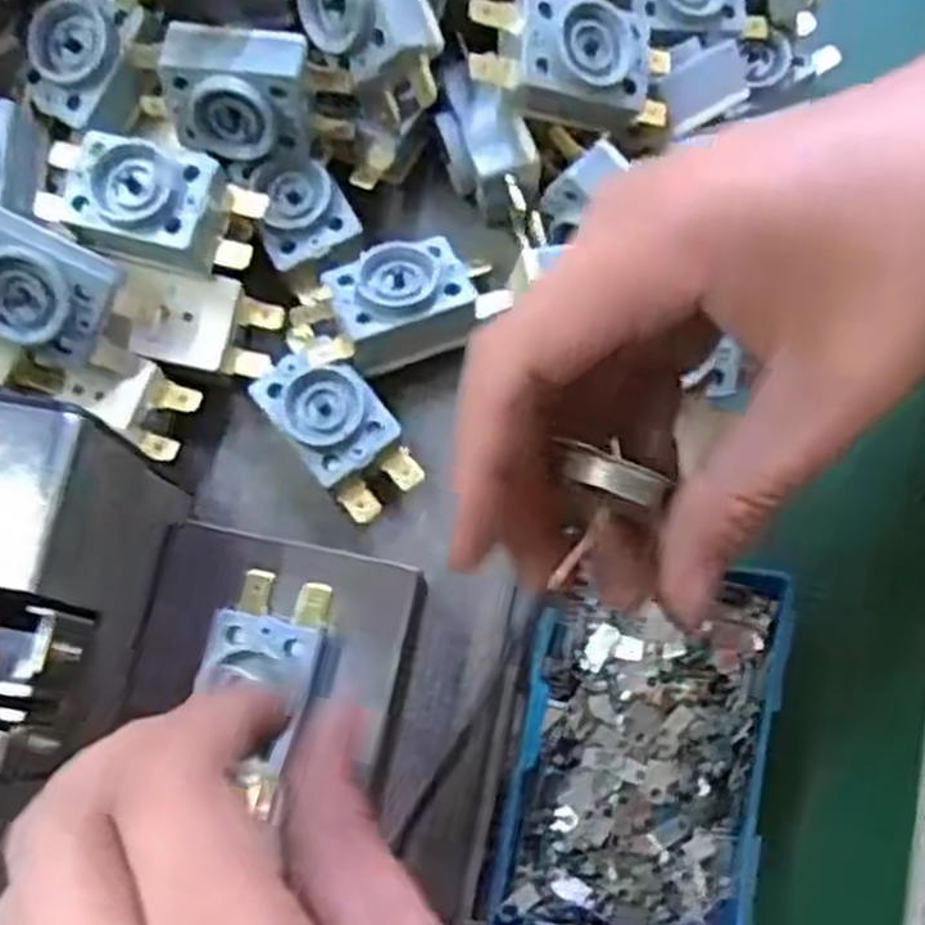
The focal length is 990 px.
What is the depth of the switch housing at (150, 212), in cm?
26.5
